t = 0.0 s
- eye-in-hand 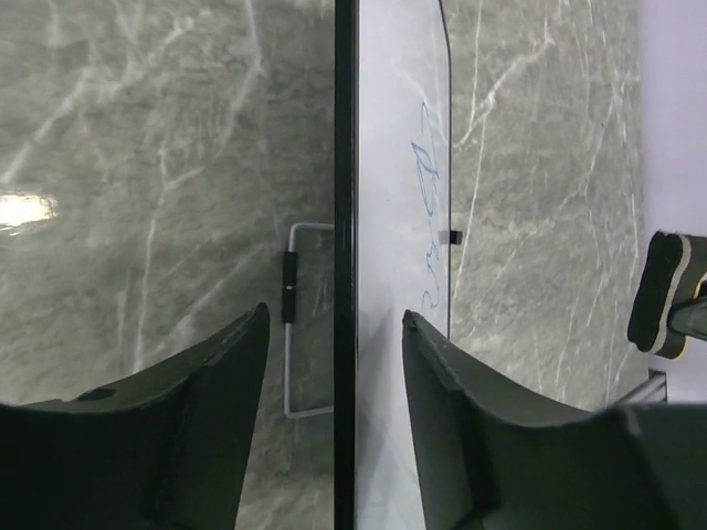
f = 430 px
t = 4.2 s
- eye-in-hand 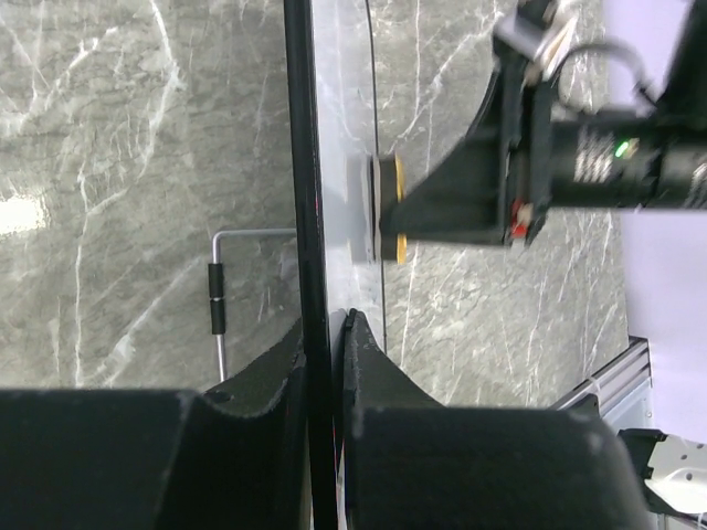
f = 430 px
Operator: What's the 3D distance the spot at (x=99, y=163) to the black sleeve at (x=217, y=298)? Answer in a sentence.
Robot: It's about 0.122 m.
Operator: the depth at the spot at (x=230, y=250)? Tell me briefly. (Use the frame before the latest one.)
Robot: Approximately 0.307 m.
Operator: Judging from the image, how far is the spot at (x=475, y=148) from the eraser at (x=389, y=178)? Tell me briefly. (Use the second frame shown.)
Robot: 0.057 m
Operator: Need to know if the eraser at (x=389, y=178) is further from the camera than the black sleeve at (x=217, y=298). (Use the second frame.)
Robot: no
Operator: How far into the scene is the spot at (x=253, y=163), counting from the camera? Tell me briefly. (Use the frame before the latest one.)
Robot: Close to 0.314 m.
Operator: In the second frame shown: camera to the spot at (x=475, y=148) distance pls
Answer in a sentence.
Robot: I'd estimate 0.261 m.
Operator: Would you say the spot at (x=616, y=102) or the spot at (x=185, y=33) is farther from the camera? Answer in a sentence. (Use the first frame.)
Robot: I'd go with the spot at (x=616, y=102).
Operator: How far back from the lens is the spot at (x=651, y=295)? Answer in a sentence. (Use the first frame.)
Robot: It's 0.254 m away.
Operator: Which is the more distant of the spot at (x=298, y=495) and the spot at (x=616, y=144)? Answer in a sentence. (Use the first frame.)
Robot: The spot at (x=616, y=144) lies farther out.
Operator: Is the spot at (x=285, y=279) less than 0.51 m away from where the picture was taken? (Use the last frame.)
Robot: yes
